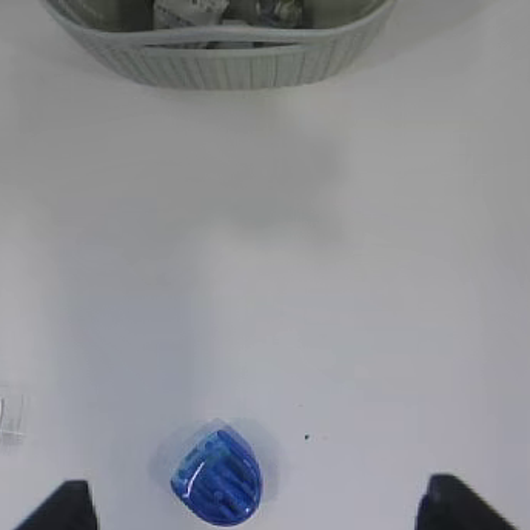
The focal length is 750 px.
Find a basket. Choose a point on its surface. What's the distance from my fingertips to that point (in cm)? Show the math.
Where the fingertips would meet: pixel (251, 499), depth: about 12.1 cm
Basket: pixel (288, 57), depth: about 29.6 cm
Forward = object depth - fingertip depth = 29.6 - 12.1 = 17.5 cm
Right of the fingertips: about 1.3 cm
Down from the fingertips: about -13.6 cm
Distance = sqrt(forward^2 + right^2 + down^2) = sqrt(17.5^2 + 1.3^2 + (-13.6)^2) = 22.2 cm
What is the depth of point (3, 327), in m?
0.373
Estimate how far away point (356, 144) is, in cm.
37.0
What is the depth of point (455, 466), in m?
0.365
